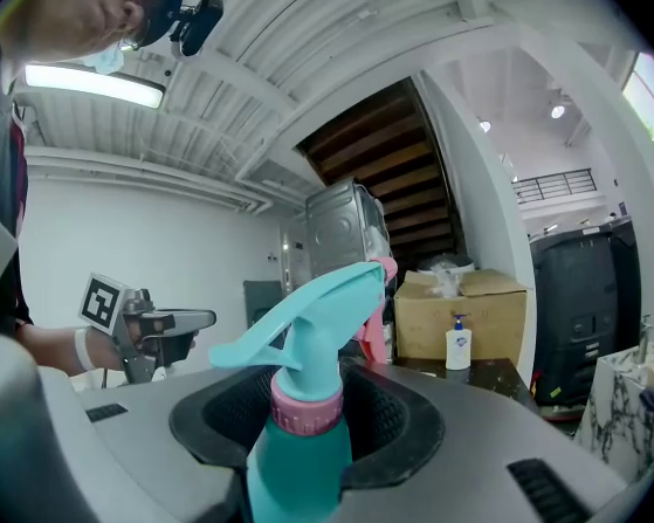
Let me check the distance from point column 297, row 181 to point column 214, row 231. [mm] 1410 mm
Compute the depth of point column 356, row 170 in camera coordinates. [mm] 1939 mm
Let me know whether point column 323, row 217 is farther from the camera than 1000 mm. yes
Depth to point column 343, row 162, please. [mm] 1810 mm
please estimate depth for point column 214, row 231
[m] 2.13 m
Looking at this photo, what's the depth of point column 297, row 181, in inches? 100 in
